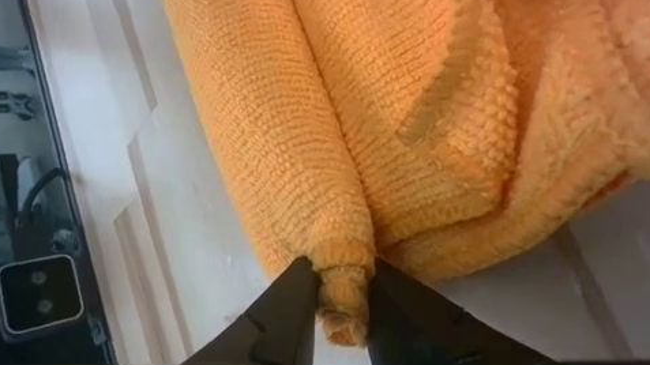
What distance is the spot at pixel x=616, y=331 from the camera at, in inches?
3.6 inches

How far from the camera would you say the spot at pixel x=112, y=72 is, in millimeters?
233 millimeters

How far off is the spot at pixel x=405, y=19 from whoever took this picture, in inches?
3.7 inches

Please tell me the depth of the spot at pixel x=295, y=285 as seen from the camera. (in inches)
3.4 inches

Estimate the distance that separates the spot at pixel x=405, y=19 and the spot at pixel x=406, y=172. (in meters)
0.032 meters

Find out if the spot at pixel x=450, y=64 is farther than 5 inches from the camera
No

